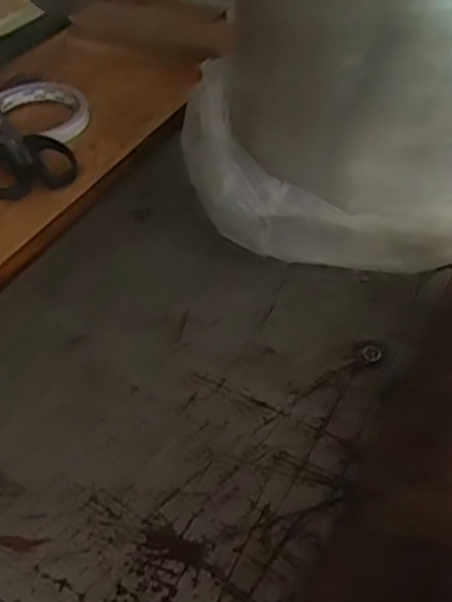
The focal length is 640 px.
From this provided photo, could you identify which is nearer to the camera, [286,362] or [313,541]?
[313,541]

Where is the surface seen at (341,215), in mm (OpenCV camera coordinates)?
(77, -57, 435)

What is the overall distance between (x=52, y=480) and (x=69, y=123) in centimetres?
33.8

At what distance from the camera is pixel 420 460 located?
12.02 inches

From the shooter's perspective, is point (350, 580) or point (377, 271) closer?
point (350, 580)

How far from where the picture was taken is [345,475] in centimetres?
34.1

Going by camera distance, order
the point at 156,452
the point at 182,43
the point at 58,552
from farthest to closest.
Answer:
the point at 182,43
the point at 156,452
the point at 58,552

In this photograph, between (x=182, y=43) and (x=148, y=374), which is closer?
(x=148, y=374)

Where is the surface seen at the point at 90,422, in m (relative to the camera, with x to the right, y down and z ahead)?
(-0.077, 0.070, 0.361)

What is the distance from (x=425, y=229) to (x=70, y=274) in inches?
9.56

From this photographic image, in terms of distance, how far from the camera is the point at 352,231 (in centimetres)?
43.2

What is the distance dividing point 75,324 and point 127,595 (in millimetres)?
179

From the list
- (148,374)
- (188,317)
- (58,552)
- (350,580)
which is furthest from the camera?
(188,317)

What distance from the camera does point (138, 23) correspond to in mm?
715

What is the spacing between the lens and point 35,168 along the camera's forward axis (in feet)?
1.68

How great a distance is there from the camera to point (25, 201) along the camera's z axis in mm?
486

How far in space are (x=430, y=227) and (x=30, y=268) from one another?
0.27 meters

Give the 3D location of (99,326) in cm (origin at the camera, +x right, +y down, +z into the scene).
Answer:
(-8.3, 1.7, 41.3)

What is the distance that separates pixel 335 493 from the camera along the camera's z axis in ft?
1.09

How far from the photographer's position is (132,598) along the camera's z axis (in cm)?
29.2

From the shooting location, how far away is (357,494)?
1.068 feet

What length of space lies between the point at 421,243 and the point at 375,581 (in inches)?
9.57

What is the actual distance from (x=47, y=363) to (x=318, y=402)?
166 millimetres
